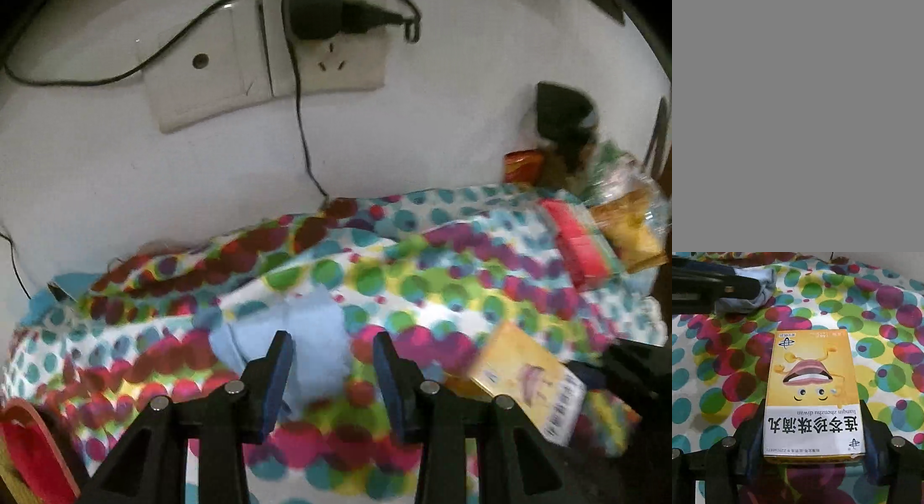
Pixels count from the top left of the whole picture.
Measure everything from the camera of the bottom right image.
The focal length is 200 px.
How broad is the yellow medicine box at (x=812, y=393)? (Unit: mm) 49 mm.
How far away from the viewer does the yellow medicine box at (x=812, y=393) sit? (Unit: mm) 102 mm.
